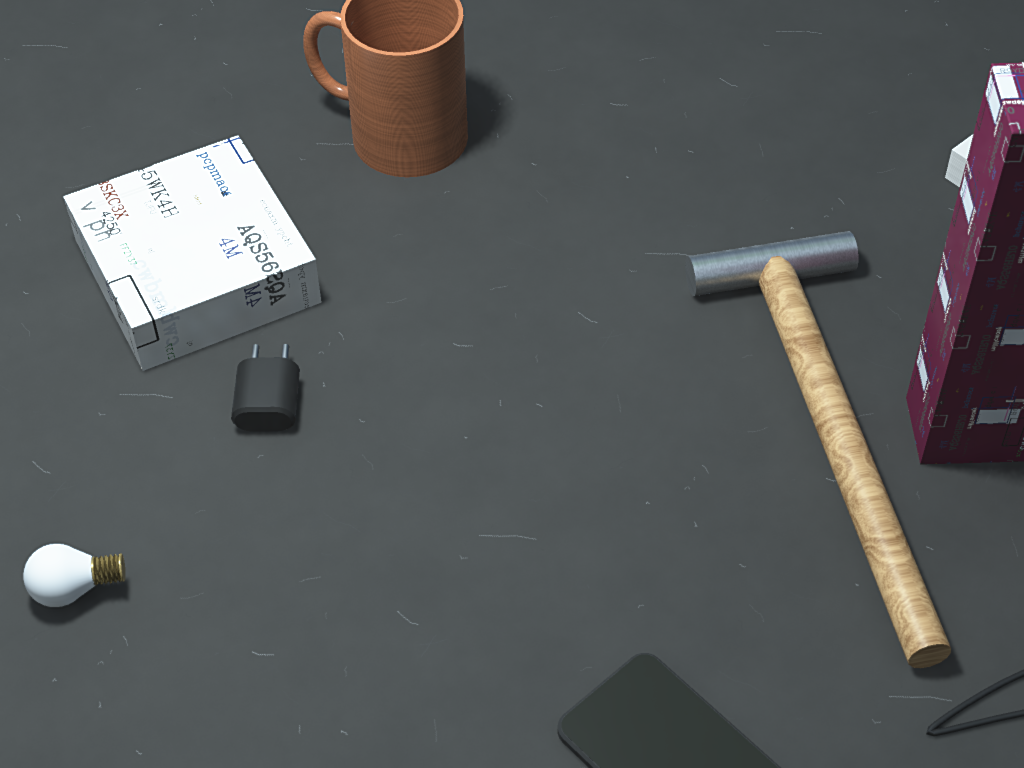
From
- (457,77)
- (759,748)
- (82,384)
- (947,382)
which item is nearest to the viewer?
(759,748)

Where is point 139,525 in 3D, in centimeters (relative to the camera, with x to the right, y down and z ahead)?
(-22.2, 8.4, 107.7)

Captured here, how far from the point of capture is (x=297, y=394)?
112.3cm

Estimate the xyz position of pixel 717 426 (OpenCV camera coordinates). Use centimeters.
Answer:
(12.7, 2.6, 112.0)

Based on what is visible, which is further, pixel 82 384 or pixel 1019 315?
pixel 82 384

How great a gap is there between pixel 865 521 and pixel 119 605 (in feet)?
1.424

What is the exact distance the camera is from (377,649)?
1021 millimetres

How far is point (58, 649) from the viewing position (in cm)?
102.3

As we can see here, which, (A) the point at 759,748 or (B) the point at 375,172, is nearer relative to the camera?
(A) the point at 759,748

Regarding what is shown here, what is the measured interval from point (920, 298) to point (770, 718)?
33.3 cm

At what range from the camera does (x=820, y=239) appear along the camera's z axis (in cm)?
118.4

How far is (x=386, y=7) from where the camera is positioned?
48.91 inches

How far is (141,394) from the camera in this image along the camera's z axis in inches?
44.89

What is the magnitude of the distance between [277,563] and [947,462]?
40.8cm

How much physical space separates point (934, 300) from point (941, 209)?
203 millimetres

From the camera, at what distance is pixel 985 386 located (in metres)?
1.042

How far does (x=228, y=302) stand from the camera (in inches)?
45.06
